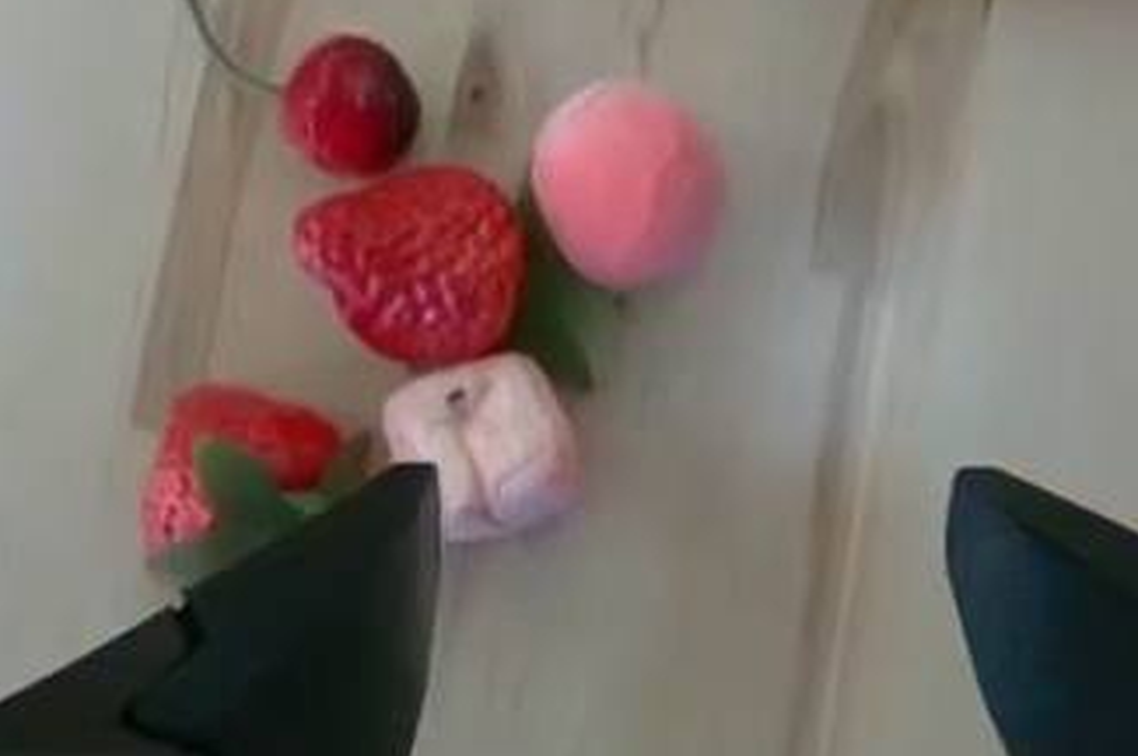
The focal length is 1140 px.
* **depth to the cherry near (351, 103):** 17.9 cm
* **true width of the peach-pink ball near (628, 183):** 2.7 cm
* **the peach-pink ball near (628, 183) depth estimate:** 16.8 cm
